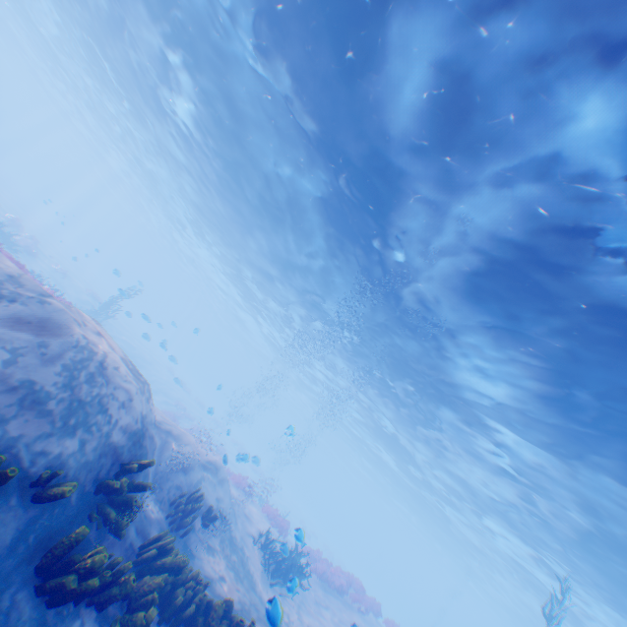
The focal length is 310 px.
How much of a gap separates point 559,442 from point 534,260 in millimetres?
8853

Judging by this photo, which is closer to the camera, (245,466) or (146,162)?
(146,162)

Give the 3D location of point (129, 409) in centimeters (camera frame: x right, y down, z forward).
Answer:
(-372, 194, 636)

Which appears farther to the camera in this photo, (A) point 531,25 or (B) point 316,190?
(B) point 316,190

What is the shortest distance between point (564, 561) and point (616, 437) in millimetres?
15742

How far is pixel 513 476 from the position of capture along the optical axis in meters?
17.7

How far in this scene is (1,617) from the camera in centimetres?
354

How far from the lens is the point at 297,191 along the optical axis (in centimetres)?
1531

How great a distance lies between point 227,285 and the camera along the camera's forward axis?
42539mm

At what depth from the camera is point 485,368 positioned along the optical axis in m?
13.4

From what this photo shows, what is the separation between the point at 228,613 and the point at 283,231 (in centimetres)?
1704

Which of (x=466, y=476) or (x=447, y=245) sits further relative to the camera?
(x=466, y=476)

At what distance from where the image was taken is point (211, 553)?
8437 millimetres

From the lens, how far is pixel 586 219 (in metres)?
7.23

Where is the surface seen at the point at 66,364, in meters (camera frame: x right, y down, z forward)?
(-4.21, 0.87, 5.37)

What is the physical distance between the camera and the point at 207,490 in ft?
32.7

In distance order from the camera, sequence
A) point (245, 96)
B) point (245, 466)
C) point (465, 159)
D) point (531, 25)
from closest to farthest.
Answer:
1. point (531, 25)
2. point (465, 159)
3. point (245, 96)
4. point (245, 466)

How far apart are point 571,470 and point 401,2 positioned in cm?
1775

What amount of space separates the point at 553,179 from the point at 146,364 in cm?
3604

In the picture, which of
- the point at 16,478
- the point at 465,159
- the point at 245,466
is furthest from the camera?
the point at 245,466

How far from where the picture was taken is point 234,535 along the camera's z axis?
1085 centimetres

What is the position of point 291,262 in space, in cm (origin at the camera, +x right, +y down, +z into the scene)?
(-148, -348, 2139)

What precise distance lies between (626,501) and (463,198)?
1354 cm
